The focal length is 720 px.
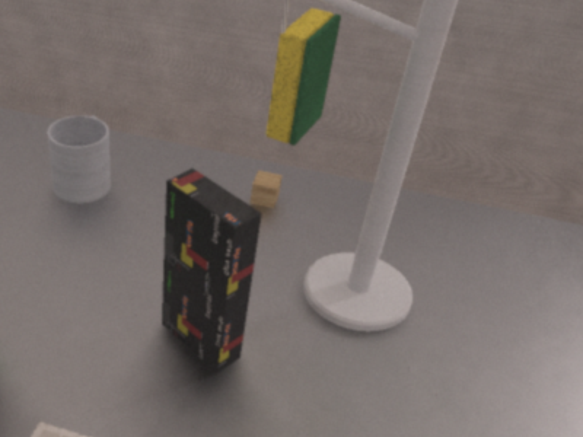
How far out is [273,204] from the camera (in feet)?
3.102

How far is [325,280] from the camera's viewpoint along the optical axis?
0.831 metres

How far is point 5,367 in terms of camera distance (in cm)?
67.7

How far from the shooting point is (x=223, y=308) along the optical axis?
0.662 metres

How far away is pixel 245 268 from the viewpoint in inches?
25.63

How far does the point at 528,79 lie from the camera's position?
127.3cm
